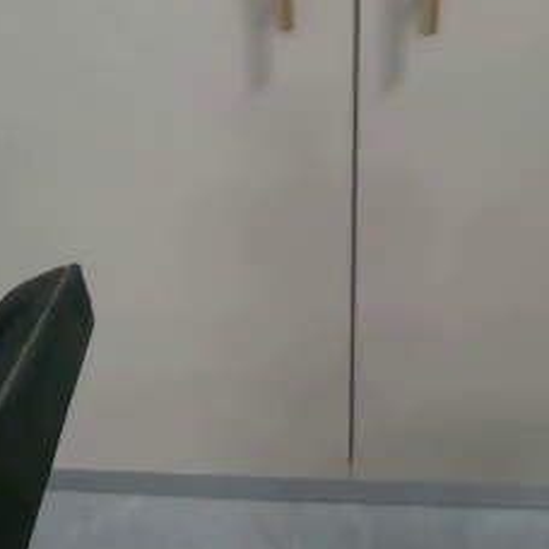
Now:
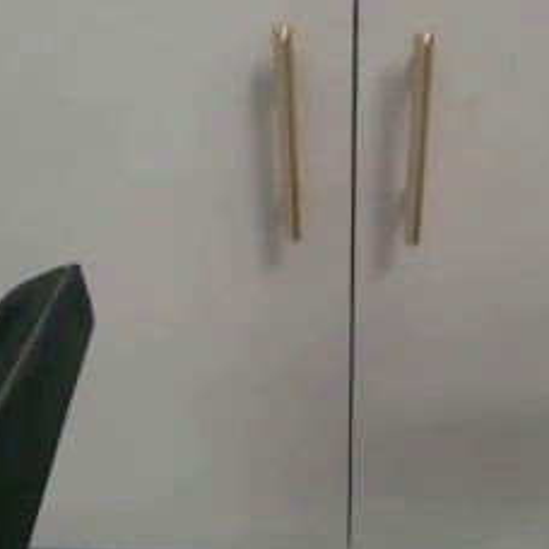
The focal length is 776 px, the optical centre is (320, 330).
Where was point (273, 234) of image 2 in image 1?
[261, 37]
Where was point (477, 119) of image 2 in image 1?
out of view
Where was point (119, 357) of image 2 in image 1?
[83, 216]
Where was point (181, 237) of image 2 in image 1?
[152, 45]
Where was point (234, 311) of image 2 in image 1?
[216, 150]
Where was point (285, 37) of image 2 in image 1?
out of view
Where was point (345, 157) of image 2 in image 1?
out of view
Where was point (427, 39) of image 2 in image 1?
out of view
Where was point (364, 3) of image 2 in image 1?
out of view
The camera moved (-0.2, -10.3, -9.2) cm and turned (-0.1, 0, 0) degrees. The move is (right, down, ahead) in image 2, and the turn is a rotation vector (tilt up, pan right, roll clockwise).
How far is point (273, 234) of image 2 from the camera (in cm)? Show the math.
In image 1: (261, 37)
Lens distortion: small
Without the rotation = (261, 37) rotated by (0.1, 0, 0) degrees = (261, 35)
Shift in y = 35 - 234 = -199 px
Pixels from centre = 35 - 330 = -295 px
Depth = (focal length · move down - pixels from centre · move ahead) / shift = (776 · (-10.3) - (-295) · (-9.2)) / (-199) = (-7992.8 - 2714) / (-199) = -10706.8 / (-199) = 53.8 cm
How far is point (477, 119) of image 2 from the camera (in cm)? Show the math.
In image 1: out of view, so can't triangulate
Depth ≈ 47.1 cm
